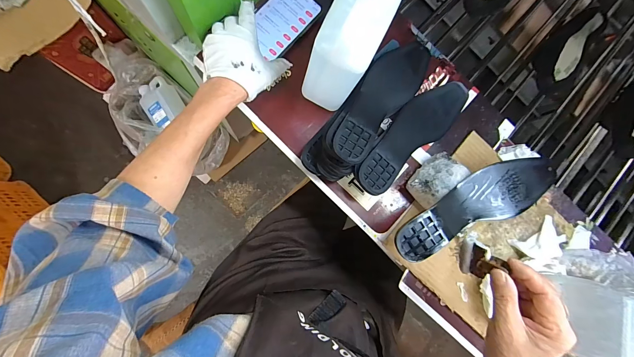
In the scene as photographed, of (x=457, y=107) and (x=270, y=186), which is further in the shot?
(x=270, y=186)

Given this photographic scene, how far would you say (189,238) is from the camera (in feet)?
3.83

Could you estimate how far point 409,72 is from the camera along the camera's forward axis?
18.37 inches

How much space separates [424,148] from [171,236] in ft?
1.32

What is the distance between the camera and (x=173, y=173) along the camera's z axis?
33.1cm

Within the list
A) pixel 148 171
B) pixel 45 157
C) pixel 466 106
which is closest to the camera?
pixel 148 171

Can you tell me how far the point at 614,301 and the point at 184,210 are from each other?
1.22m

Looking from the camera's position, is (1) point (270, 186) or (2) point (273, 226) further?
(1) point (270, 186)

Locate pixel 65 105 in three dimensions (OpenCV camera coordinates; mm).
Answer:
(-935, -272, 1056)

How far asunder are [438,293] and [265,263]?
291mm

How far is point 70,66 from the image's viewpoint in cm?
95.9

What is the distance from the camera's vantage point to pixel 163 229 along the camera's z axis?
0.988 ft

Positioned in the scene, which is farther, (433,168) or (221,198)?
(221,198)

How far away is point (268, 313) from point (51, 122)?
4.195 ft

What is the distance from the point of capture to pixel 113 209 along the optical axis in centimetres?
26.6

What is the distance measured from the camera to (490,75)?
1205 mm

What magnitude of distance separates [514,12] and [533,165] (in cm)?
96.5

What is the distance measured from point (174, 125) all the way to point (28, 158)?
3.849 feet

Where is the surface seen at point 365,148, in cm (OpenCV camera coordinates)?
(6.9, -4.2, 40.3)

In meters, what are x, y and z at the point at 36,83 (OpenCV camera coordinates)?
(-0.976, -0.332, 0.988)

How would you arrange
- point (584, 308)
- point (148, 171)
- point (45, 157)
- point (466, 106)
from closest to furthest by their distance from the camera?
point (148, 171), point (584, 308), point (466, 106), point (45, 157)

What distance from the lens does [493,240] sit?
1.575ft

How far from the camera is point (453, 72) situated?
51.1 cm
